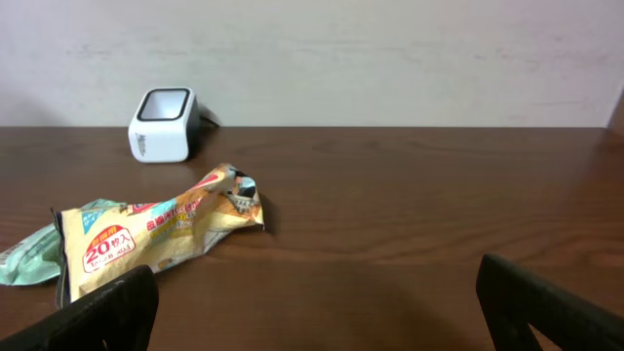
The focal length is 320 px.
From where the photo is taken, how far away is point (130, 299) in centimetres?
8.0

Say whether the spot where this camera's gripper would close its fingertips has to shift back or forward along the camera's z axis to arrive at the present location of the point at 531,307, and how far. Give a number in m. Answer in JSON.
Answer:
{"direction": "back", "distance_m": 0.023}

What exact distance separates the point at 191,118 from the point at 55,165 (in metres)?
0.223

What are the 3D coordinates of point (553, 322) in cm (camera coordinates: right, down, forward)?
(5.2, 3.1, 6.6)

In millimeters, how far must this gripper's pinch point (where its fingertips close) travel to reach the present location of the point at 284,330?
187

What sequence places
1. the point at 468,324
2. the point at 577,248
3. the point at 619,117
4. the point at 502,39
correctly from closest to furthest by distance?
the point at 468,324
the point at 577,248
the point at 502,39
the point at 619,117

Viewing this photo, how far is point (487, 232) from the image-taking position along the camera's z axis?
34.8cm

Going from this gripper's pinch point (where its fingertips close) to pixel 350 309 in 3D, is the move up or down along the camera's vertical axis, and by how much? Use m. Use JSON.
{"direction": "down", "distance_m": 0.082}

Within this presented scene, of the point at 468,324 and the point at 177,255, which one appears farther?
the point at 177,255

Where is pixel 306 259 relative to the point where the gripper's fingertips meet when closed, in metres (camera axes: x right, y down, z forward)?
(-0.002, 0.052, 0.226)

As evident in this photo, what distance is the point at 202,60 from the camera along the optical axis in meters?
0.547

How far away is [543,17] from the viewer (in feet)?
1.665

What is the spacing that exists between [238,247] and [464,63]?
484 mm

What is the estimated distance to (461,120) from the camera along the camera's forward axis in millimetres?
598

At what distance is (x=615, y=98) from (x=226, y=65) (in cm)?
70.0

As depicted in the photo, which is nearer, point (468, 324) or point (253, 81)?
point (468, 324)

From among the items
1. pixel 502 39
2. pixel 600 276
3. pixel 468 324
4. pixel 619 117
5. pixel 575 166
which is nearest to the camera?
pixel 468 324

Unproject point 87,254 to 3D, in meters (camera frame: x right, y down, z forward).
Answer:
(-0.171, 0.062, 0.242)

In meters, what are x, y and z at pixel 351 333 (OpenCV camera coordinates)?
(0.034, 0.128, 0.253)

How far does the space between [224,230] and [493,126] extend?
53.8 centimetres

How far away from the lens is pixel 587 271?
0.979ft

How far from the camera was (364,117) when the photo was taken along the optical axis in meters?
0.598

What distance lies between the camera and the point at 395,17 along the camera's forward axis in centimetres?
50.9

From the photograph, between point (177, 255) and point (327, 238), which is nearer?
point (177, 255)

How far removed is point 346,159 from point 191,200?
0.857 feet

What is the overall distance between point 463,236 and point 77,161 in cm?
56.6

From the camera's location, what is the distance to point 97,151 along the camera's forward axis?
0.528 meters
